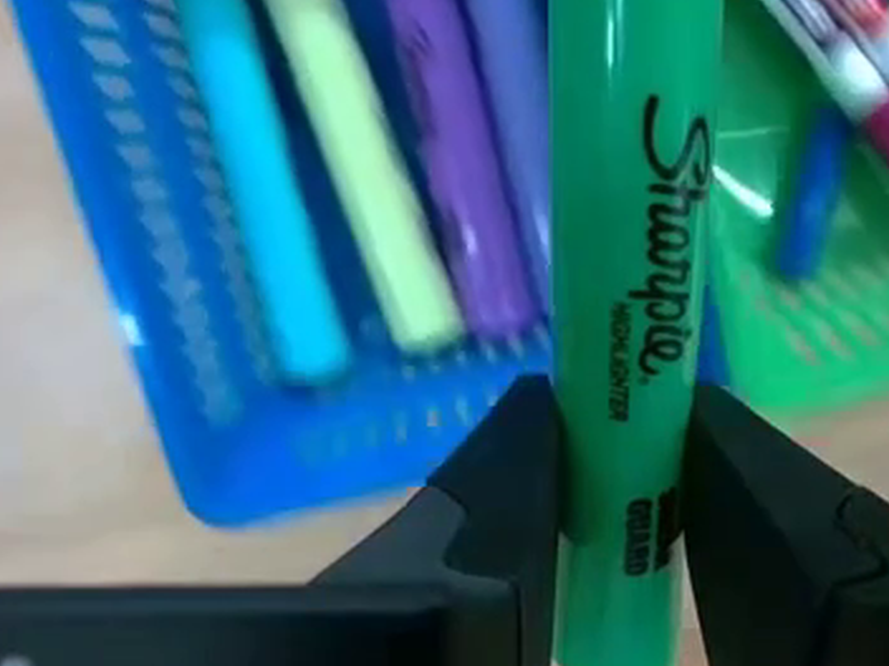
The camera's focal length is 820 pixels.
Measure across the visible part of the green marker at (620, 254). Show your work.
Real size ≈ 1.5 cm
Endpoints: (554, 254), (703, 254)
Size in pixels = 703 − 554 = 149 px
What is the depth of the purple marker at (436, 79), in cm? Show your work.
Real size ≈ 1.5 cm
Endpoints: (408, 87), (472, 71)
Size in pixels = √((472 − 408)² + (87 − 71)²) = 66 px
Depth = focal length × real size / size in pixels = 820 × 1.5 / 66 = 18.6 cm
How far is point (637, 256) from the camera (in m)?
0.080
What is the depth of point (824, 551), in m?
0.064
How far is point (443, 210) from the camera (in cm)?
19.4
